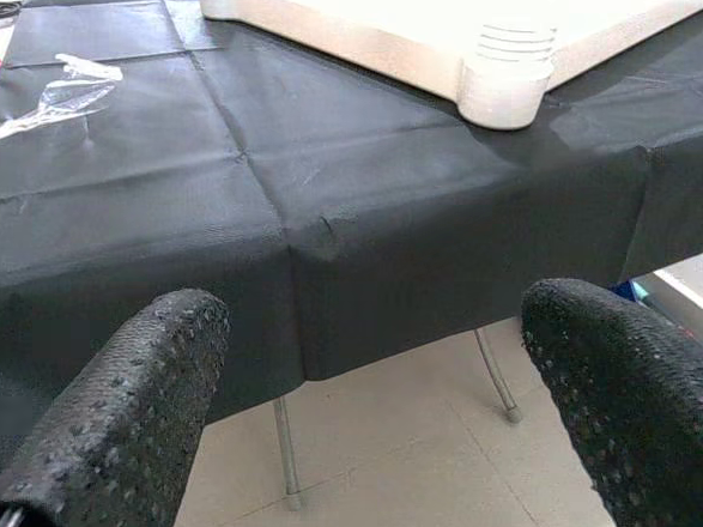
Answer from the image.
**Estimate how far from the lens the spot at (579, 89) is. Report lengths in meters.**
about 0.361 m

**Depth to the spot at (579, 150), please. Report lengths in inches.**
about 11.7 in

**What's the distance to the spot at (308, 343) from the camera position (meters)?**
about 0.275 m

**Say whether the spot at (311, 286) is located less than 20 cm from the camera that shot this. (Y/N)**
N

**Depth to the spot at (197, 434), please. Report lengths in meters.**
about 0.081 m

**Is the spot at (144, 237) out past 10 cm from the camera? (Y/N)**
Y

